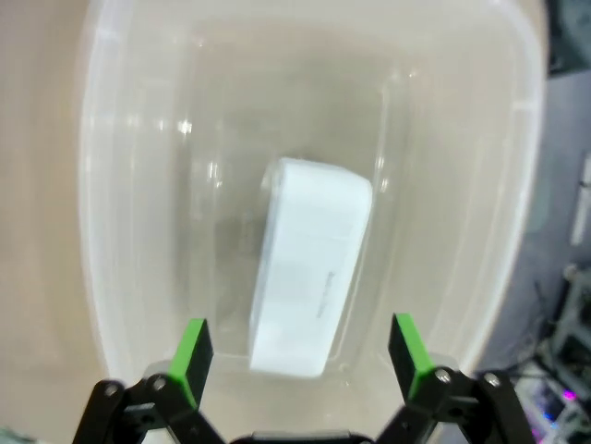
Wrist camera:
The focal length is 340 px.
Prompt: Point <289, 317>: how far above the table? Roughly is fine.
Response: about 76 mm

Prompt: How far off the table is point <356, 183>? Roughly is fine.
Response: about 68 mm

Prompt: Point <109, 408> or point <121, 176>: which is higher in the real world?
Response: point <109, 408>

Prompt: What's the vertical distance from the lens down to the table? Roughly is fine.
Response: about 232 mm

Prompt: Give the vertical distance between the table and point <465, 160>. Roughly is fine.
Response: about 47 mm

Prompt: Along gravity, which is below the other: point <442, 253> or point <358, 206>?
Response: point <442, 253>

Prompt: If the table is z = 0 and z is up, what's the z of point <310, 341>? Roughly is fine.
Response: about 76 mm

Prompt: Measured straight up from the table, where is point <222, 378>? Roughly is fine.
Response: about 0 mm

